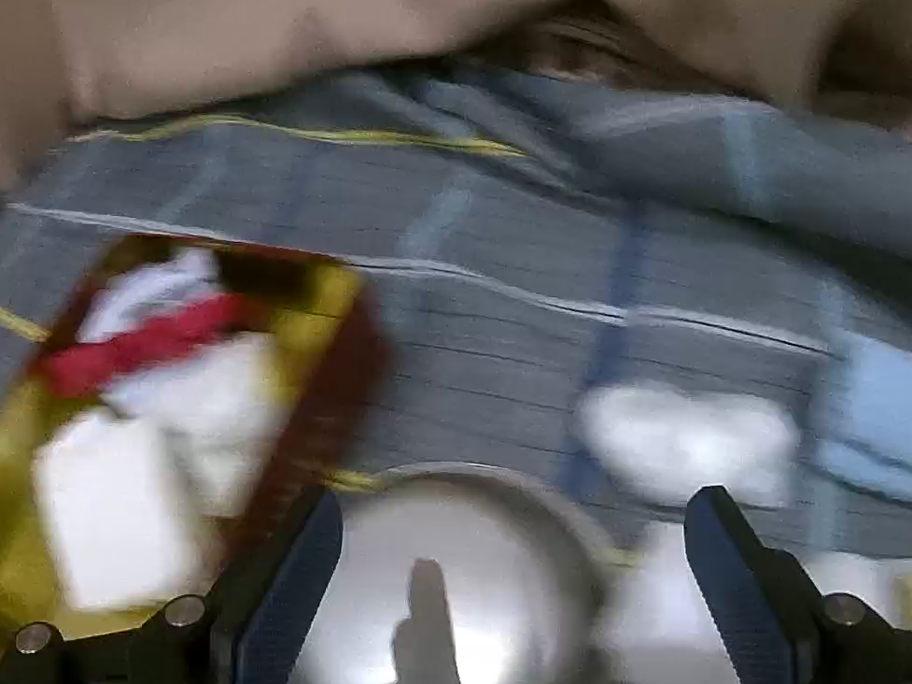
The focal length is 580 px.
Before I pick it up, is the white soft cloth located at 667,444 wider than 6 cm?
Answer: No.
